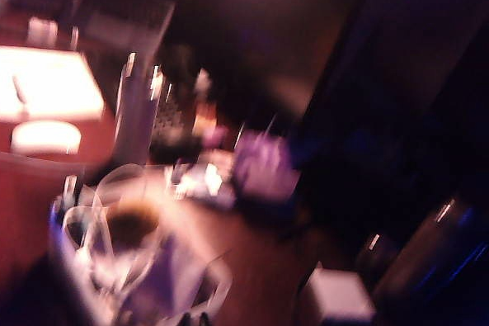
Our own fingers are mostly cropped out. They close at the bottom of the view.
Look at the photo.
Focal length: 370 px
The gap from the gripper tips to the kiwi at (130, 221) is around 39.3 centimeters.
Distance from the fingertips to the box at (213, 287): 35.4 centimeters.
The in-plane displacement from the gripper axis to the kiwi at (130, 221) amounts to 12.2 centimeters left and 21.6 centimeters down.
